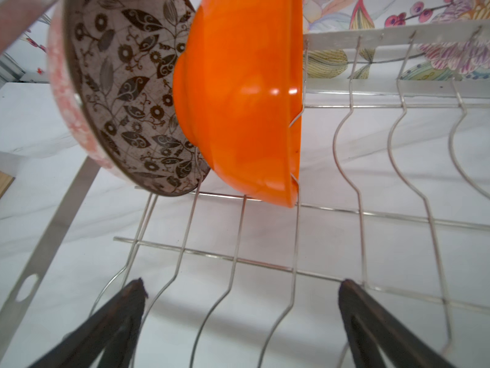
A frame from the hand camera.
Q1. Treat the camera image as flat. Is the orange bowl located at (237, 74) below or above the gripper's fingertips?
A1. Above.

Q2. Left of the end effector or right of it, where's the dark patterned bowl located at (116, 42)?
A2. Left.

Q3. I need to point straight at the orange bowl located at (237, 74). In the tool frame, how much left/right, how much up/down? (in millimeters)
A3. Left by 2 millimeters / up by 86 millimeters.

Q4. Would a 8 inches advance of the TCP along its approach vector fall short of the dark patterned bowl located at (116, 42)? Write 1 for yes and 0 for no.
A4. 0

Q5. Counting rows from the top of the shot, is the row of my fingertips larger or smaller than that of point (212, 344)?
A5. Smaller.

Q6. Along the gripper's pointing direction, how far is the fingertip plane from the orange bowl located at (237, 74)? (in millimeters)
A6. 14 millimeters.

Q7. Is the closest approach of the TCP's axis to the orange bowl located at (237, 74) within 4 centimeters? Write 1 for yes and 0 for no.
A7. 0

